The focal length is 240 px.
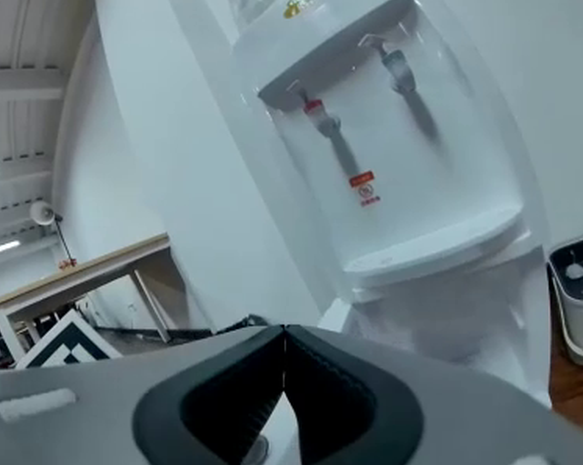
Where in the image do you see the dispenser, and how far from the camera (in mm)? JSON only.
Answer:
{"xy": [404, 180], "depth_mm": 279}

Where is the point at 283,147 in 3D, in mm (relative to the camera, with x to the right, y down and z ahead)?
(-11, -118, 313)

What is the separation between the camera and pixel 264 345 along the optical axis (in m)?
0.094

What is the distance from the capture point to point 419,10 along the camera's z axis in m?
0.181

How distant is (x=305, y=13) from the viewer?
0.748ft

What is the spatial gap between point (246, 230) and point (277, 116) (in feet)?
1.270

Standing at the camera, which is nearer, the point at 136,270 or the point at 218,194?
the point at 218,194

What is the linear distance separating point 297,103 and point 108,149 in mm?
1714

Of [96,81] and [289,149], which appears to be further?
[96,81]

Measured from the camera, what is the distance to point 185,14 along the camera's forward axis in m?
0.552

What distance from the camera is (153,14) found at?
0.561 meters

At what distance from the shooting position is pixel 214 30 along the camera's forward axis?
0.649 metres

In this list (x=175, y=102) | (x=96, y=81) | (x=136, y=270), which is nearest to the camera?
(x=175, y=102)

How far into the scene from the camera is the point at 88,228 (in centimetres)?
203.5

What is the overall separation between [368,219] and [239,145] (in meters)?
0.409

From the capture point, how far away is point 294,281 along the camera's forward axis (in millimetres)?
621

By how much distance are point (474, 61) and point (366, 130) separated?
15.3 centimetres

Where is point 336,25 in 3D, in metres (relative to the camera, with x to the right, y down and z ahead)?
(0.055, -0.247, 0.220)
